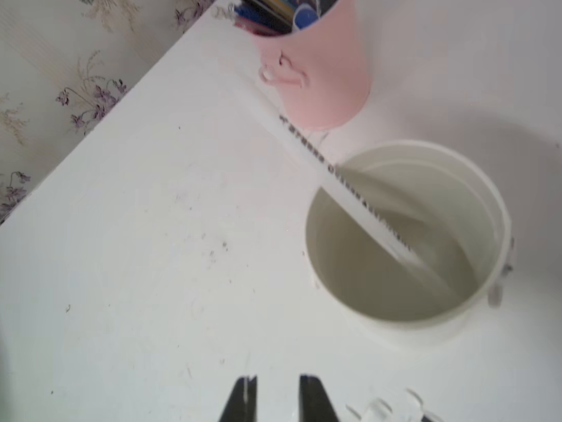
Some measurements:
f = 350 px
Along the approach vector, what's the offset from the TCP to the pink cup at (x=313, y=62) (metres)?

0.232 m ahead.

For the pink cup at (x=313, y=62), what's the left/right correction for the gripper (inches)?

Estimate: 1.3 in right.

